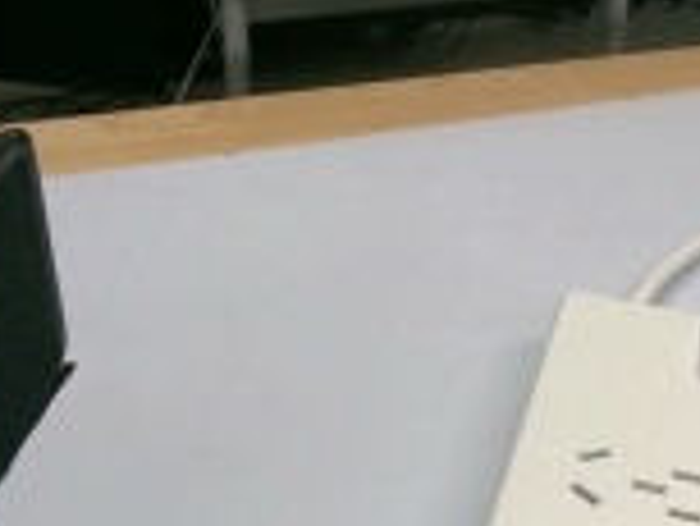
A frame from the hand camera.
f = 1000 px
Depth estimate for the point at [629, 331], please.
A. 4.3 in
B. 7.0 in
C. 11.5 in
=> C
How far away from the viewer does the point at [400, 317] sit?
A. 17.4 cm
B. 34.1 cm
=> B
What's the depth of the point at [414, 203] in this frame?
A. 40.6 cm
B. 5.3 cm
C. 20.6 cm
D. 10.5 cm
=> A
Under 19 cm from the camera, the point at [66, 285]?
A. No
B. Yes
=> A
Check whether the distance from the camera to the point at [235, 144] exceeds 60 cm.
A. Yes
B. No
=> B
